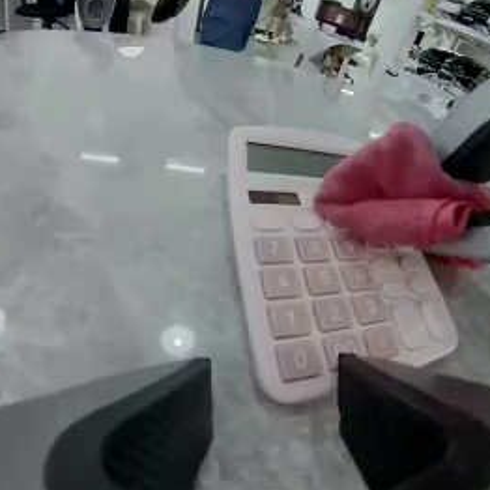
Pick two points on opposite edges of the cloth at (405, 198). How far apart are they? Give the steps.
Real size ~ 5.4 cm
Opposite edges: (367, 245), (438, 160)
Size in the image = sqrt((438 - 367)**2 + (245 - 160)**2) = 111 px
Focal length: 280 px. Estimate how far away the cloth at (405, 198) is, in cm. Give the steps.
Depth = focal length * real size / size in the image = 280 * 5.4 / 111 = 13.6 cm
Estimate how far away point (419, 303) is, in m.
0.141
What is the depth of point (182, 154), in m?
0.207
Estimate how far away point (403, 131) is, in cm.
12.7
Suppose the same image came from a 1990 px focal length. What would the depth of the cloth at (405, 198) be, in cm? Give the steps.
Depth = focal length * real size / size in the image = 1990 * 5.4 / 111 = 96.8 cm
